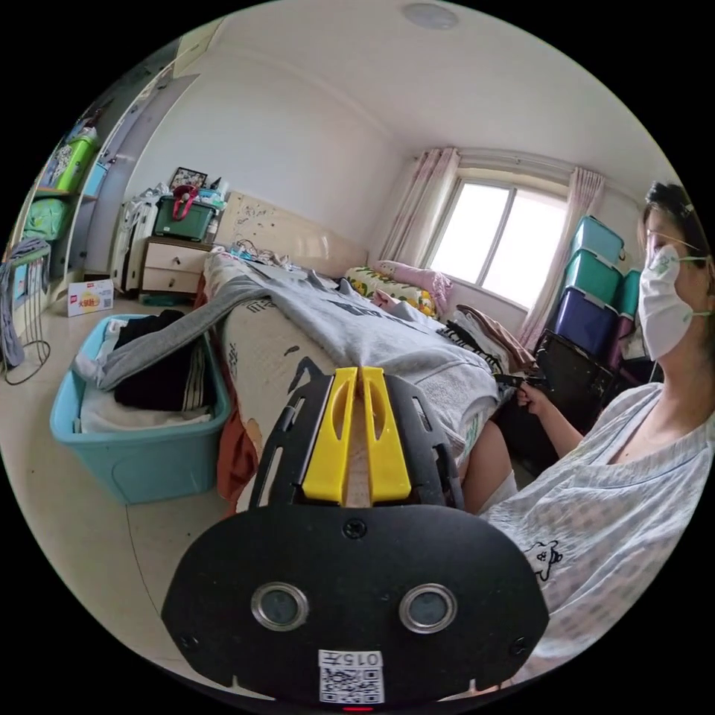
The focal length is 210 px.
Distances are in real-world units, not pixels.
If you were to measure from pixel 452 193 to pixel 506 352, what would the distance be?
3.147 metres

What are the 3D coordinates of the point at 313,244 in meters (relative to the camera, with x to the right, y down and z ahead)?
(-0.668, -1.749, 2.732)

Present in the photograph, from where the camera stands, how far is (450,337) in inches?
40.93

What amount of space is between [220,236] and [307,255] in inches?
49.48

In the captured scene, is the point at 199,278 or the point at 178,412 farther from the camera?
the point at 199,278

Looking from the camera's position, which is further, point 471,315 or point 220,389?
point 471,315

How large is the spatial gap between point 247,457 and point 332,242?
331.7 centimetres

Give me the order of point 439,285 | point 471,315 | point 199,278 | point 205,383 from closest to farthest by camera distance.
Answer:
point 205,383
point 471,315
point 199,278
point 439,285

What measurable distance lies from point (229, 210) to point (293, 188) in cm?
95.4

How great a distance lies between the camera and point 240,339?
0.358 metres

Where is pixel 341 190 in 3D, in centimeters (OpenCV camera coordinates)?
(-27.8, -268.5, 256.3)

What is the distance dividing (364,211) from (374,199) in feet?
1.039

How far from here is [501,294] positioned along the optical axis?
2.236 meters

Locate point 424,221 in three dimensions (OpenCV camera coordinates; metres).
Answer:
(0.979, -2.154, 2.642)

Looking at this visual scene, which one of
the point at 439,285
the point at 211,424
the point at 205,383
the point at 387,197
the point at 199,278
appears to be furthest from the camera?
the point at 387,197

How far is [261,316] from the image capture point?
1.221ft

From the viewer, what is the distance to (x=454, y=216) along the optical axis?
8.366 feet

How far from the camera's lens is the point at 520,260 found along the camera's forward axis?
201.8 centimetres

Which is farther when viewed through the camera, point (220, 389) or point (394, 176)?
point (394, 176)

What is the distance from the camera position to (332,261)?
3.034m

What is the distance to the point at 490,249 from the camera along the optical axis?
2259 mm

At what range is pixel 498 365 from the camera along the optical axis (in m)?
0.856

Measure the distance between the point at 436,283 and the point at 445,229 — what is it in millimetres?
1302
